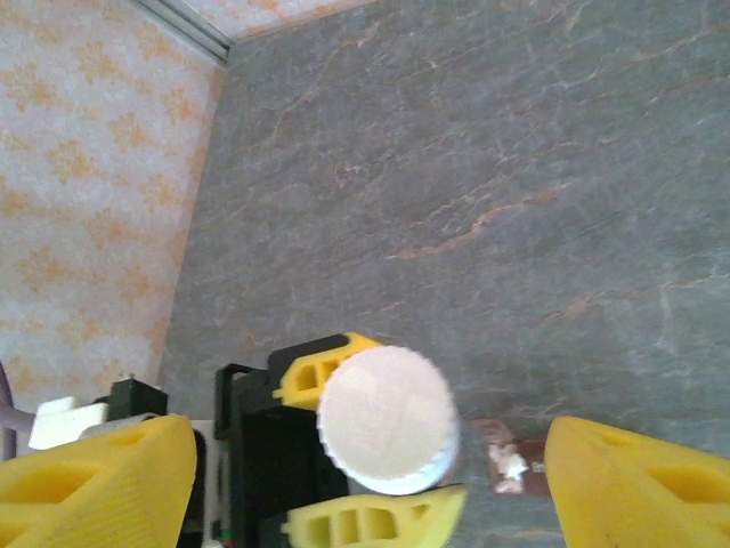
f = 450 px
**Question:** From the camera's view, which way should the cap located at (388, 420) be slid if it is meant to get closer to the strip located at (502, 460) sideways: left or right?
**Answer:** Right.

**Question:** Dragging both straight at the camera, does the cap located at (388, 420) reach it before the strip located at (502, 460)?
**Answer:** Yes.

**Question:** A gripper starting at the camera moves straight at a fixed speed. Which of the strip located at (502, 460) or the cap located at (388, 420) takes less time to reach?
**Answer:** The cap.

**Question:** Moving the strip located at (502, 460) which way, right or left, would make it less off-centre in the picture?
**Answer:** Left.

